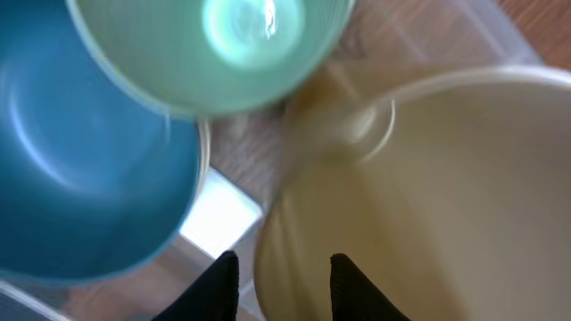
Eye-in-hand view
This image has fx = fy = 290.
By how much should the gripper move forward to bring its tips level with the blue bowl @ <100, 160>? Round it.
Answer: around 0.12 m
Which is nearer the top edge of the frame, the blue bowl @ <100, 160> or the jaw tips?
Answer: the blue bowl @ <100, 160>
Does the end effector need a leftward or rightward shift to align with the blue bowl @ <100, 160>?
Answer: left
